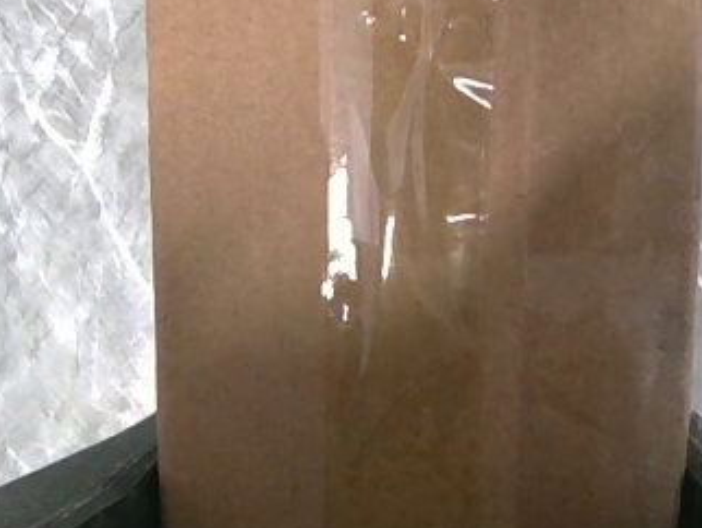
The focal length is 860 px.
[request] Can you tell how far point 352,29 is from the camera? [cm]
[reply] 9.0 cm
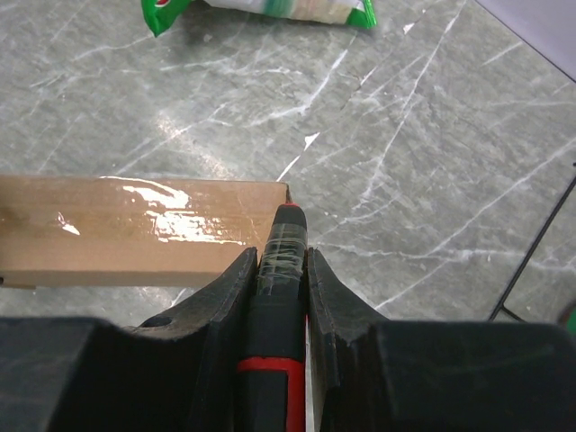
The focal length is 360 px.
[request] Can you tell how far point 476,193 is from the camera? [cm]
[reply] 43.6 cm
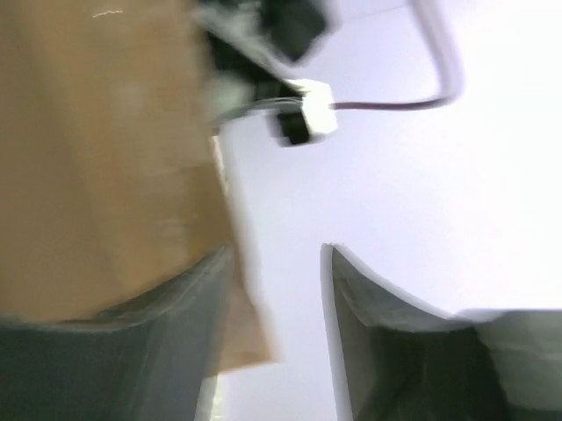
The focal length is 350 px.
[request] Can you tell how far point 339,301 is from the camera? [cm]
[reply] 10.2 cm
